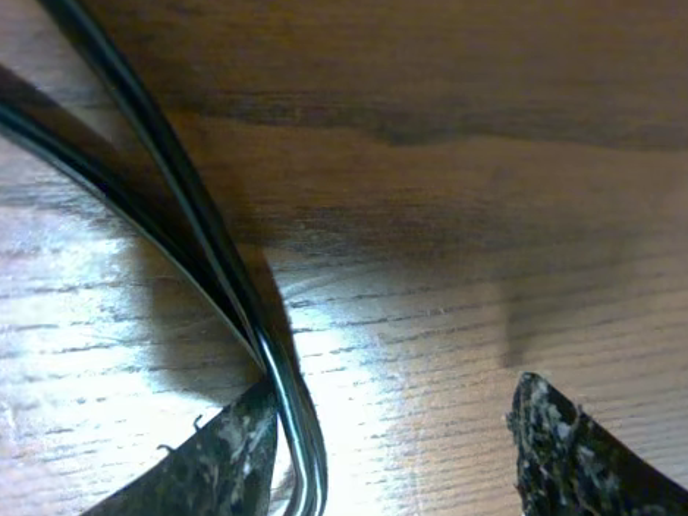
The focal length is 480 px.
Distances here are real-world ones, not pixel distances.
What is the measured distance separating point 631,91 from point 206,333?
0.286ft

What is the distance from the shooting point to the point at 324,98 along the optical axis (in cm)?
7.3

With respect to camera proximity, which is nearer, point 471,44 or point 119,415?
point 471,44

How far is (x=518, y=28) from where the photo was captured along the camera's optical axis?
0.073m

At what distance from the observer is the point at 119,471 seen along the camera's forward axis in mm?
99

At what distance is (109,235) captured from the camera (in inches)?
3.08

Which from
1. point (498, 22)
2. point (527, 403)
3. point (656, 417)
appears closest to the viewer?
point (498, 22)

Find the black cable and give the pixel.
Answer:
[181,186]

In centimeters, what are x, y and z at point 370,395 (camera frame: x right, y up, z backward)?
(0.6, -2.9, -10.1)

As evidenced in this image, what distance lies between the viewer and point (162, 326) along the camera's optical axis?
87 millimetres

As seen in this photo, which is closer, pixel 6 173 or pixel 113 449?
pixel 6 173

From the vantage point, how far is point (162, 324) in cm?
8.6

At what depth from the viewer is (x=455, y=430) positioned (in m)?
0.109

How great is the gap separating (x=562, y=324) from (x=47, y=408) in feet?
0.337

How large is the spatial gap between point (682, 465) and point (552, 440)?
88mm

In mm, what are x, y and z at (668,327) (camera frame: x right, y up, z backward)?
(76, -16, -106)

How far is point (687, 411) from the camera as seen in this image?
0.120 metres

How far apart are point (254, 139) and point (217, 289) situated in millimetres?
27
